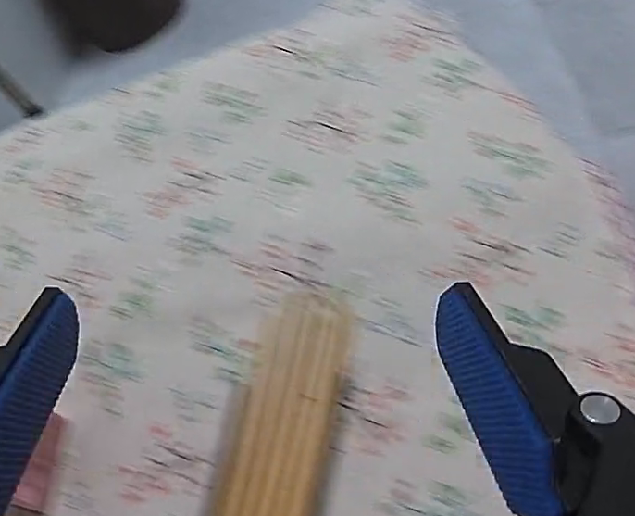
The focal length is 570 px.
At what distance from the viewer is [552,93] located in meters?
0.71

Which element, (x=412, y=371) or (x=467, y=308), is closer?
(x=467, y=308)

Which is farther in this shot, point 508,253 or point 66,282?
point 66,282

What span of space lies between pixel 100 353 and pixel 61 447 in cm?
7.1

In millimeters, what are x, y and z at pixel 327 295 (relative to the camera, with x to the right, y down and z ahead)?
(6, 22, 342)

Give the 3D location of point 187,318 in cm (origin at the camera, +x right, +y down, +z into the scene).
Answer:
(-8.2, 4.0, 35.8)

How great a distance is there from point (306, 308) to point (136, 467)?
0.467ft

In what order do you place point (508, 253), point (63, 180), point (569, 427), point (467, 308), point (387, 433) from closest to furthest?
1. point (569, 427)
2. point (467, 308)
3. point (387, 433)
4. point (508, 253)
5. point (63, 180)

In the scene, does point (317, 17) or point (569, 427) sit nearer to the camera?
point (569, 427)

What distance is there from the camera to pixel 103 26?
0.97m

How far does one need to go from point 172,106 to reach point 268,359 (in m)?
0.24

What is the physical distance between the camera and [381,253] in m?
0.34

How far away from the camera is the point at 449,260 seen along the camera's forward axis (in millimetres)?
328

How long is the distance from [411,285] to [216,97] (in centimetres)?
22.8

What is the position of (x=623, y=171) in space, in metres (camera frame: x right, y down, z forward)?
(0.378, -0.088, 0.624)

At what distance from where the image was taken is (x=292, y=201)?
1.241 ft

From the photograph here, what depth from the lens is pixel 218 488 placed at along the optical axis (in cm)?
30.0

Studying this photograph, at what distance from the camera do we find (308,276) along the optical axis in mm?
350

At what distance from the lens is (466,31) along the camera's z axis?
812 millimetres

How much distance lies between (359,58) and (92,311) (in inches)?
10.78

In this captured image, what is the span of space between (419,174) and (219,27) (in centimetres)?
76.8

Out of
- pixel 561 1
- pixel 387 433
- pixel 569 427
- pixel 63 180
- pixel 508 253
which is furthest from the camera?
pixel 561 1

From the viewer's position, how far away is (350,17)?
0.45m
